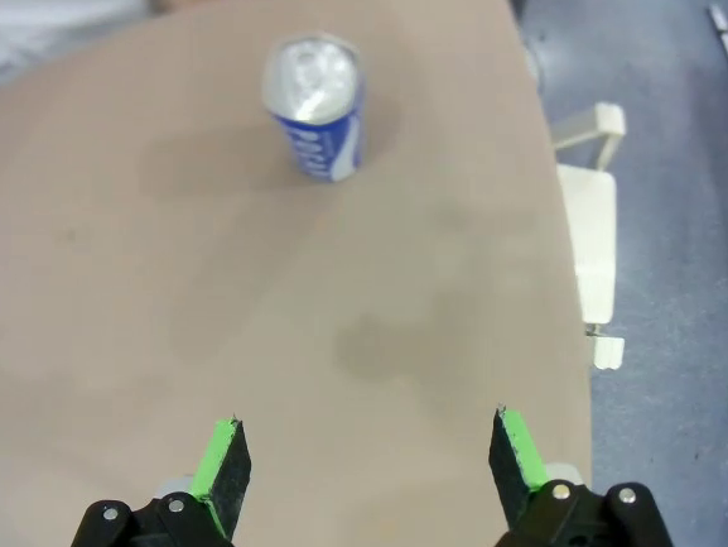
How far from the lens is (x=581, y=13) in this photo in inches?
51.61

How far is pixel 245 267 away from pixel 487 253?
7.30 inches

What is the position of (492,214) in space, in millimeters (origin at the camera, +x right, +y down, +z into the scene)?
(100, -46, 346)

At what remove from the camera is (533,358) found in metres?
0.342

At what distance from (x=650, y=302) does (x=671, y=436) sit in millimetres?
479

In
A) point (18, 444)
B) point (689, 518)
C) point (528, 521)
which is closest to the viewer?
point (528, 521)

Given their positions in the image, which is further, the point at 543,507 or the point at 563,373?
the point at 563,373

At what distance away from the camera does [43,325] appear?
1.106ft

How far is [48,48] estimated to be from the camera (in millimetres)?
376

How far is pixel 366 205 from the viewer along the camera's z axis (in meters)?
0.344

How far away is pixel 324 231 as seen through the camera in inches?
13.51

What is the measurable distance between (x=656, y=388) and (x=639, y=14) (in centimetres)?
134.7

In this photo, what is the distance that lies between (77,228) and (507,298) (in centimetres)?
36.1

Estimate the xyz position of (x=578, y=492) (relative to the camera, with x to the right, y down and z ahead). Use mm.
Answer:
(52, 52, 93)

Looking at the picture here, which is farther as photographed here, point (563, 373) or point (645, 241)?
point (645, 241)

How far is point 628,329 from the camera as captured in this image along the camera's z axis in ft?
4.148

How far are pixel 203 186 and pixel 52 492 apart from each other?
325 mm

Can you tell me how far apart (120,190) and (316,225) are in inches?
6.66

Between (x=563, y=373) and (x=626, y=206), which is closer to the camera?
(x=563, y=373)

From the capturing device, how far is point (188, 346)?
339 millimetres

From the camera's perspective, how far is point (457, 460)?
1.112 feet

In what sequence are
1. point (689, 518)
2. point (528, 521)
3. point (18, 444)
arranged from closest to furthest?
1. point (528, 521)
2. point (18, 444)
3. point (689, 518)

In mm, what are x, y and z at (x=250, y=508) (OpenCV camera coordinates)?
(-93, 192, 336)
